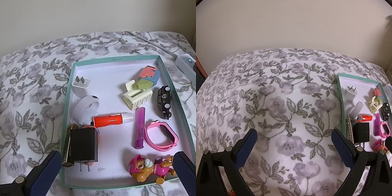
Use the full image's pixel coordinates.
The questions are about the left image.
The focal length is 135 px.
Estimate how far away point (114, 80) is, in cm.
32.5
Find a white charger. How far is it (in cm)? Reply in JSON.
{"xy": [80, 85], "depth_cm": 26.8}
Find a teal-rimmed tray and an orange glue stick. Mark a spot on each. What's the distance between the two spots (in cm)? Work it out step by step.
Teal-rimmed tray: at (183, 120), depth ≈ 23.8 cm
Orange glue stick: at (111, 120), depth ≈ 24.5 cm
Difference in the image plane ≈ 14.0 cm
Depth difference = 24.5 - 23.8 = 0.7 cm
Distance = √(difference in the image plane² + depth difference²) = √(14.0² + 0.7²) = 14.0 cm
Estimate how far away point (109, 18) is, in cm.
43.7
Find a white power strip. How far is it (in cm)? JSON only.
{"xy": [194, 69], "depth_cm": 29.6}
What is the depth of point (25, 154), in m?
0.240
